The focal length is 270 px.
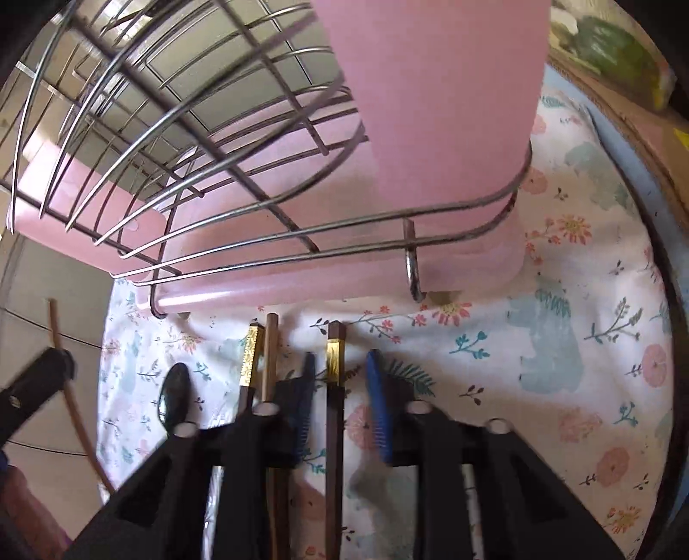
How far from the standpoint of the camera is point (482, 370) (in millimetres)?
105

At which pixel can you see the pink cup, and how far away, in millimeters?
[448,108], 43 millimeters

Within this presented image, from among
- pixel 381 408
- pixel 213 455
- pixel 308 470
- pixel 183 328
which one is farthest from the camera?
pixel 183 328

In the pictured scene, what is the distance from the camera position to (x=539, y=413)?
0.282ft

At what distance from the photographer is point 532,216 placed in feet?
0.37

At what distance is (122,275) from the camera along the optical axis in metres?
0.14

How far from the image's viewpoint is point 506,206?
81mm

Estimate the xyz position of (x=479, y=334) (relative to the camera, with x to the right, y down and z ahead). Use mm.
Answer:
(64, 19, 111)

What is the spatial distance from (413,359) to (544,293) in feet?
0.24

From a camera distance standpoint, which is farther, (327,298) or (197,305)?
(197,305)

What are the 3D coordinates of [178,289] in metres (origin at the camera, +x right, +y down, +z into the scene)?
(-0.105, -0.002, 0.145)

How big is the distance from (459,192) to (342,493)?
132mm

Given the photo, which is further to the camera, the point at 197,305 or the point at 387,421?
the point at 197,305

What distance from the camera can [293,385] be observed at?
0.09 m

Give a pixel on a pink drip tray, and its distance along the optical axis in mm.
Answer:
[276,280], 120 mm

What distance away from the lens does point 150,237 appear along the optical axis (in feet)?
0.48

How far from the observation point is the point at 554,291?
101 mm

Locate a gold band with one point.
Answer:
(335, 358)

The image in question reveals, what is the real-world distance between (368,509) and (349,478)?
0.79 inches

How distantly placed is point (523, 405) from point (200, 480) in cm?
12.7

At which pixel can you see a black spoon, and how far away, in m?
(175,394), 0.150 m
